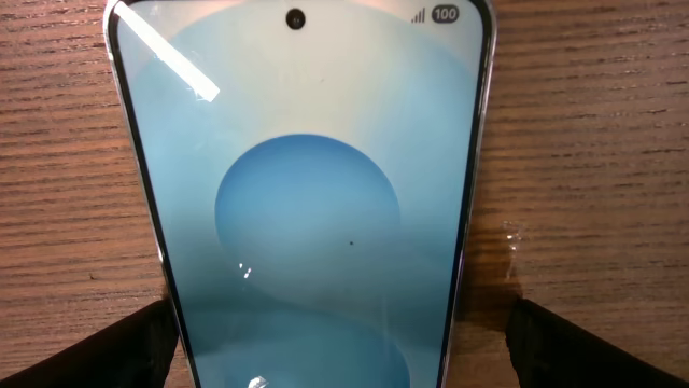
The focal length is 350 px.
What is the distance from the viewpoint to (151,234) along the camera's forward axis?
0.288ft

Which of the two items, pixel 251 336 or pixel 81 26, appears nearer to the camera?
pixel 81 26

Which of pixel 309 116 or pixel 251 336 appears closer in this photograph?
pixel 309 116

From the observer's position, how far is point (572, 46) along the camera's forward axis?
7.1 centimetres

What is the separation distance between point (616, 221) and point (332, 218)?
71mm

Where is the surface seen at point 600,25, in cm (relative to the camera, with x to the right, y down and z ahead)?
(5.2, -3.4, 7.0)

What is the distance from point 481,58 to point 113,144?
8.1 centimetres

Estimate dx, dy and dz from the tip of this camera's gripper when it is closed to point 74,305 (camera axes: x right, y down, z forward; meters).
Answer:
(-0.074, -0.003, 0.001)

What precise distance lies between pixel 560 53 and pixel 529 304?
0.06 meters

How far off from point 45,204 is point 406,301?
92 mm

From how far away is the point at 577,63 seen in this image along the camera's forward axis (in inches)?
2.87

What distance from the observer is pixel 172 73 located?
65mm

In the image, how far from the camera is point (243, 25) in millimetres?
62

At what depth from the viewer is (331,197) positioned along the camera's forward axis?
75mm

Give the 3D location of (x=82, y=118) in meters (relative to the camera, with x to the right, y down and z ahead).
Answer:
(-0.059, -0.017, 0.077)

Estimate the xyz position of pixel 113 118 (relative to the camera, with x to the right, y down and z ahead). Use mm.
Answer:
(-52, -17, 77)

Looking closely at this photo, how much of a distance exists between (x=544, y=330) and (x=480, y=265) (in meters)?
0.02

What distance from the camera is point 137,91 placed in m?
0.07

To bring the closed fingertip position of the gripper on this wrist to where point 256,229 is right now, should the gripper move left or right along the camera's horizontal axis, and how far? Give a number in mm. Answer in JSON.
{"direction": "left", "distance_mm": 19}

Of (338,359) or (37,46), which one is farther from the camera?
(338,359)

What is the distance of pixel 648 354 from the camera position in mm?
102

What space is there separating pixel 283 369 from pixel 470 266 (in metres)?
0.06

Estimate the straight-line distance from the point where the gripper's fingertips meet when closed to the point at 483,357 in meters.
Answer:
0.04

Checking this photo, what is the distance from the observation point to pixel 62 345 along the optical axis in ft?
0.33
